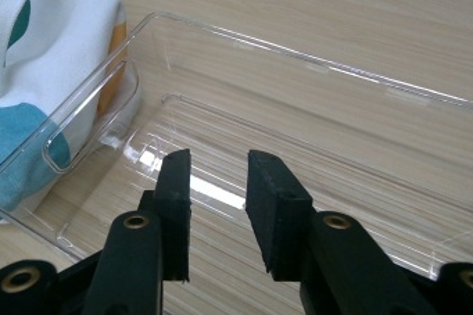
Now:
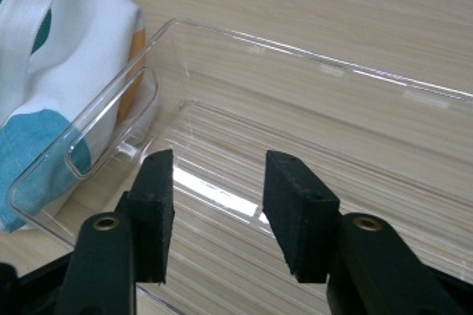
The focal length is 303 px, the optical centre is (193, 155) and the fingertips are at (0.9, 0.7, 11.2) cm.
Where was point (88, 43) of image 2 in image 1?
[67, 36]
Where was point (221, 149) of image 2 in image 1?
[202, 143]
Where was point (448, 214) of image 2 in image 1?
[418, 207]
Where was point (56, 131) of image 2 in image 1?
[33, 125]
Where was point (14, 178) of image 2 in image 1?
out of view
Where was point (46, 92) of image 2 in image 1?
[24, 85]
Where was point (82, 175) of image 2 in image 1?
[61, 169]
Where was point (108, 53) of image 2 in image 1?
[88, 46]
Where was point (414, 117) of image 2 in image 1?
[389, 113]
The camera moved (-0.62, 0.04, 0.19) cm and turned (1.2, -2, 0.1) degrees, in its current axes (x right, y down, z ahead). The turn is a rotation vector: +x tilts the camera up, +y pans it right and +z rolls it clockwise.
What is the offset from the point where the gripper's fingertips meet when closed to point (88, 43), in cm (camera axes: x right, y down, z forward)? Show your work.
Match in image 1: (67, 36)
Lens distortion: small
Corrected for the turn = (67, 36) rotated by (-1.2, 2, -0.1) degrees = (80, 45)
Disparity in x = 80 - 88 = -8 px, too small to triangulate
Depth by eye ≈ 19.7 cm
Right of the camera = (x - centre x) × depth / focal length = (88 - 193) × 19.7 / 303 = -6.8 cm
Down from the camera = (y - centre y) × depth / focal length = (43 - 155) × 19.7 / 303 = -7.3 cm
From the fingertips = (right, down, depth) - fingertips = (-6.8, -7.3, 19.7) - (0.9, 0.7, 11.2) = (-7.7, -8.0, 8.5) cm
If I closed now, would that point be between the fingertips? no
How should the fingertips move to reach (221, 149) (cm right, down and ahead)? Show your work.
Match in image 1: (202, 143)
Lens distortion: small
Corrected for the turn = (202, 143) rotated by (-1.2, 2, -0.1) degrees = (213, 149)
Disparity in x = 213 - 221 = -8 px, too small to triangulate
Depth by eye ≈ 23.7 cm
Right of the camera = (x - centre x) × depth / focal length = (221 - 193) × 23.7 / 303 = 2.2 cm
Down from the camera = (y - centre y) × depth / focal length = (149 - 155) × 23.7 / 303 = -0.5 cm
From the fingertips = (right, down, depth) - fingertips = (2.2, -0.5, 23.7) - (0.9, 0.7, 11.2) = (1.3, -1.2, 12.5) cm
If I closed now, would that point be between the fingertips? no
